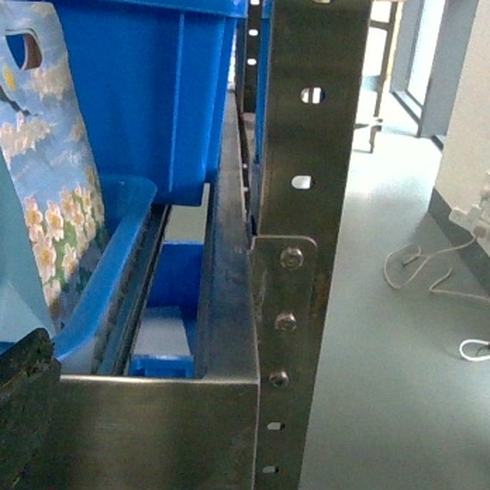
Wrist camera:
> What is the remaining forward travel for the fingers to reach the rack post at x=306, y=152? Round it. Say it as you would aloud.
Twenty centimetres
> Depth of the gift bag at x=17, y=182 from the viewer? Round it. Say it as you would aloud.
Twenty-five centimetres
> Do you need to move left to be aligned with the gift bag at x=17, y=182? Write 1 for yes and 0 for no.
1
